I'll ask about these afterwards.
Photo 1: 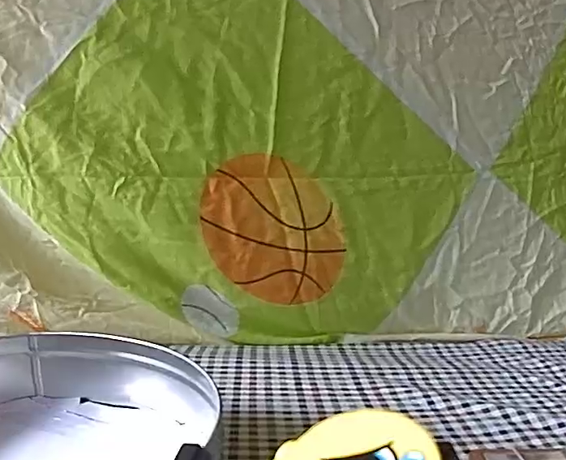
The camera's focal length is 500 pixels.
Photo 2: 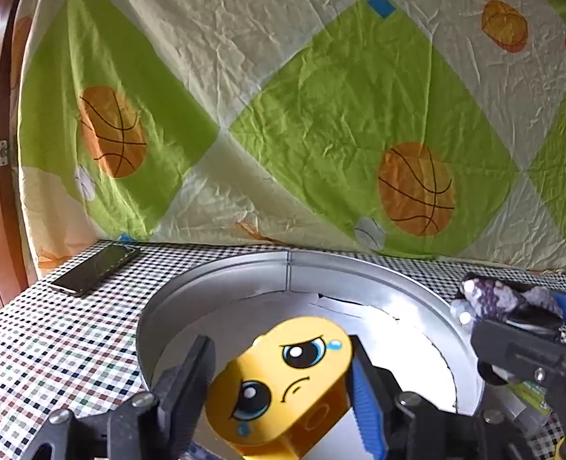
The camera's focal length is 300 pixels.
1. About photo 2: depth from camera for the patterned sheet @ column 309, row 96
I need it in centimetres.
40.9
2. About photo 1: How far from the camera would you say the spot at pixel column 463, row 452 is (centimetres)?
30.8
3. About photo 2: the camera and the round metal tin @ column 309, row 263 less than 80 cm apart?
Yes.
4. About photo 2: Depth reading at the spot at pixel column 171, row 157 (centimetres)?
44.5
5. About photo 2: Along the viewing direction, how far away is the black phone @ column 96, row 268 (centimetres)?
37.6
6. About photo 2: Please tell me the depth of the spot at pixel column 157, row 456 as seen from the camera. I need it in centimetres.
5.6
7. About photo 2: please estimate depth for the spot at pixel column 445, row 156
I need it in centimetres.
43.0
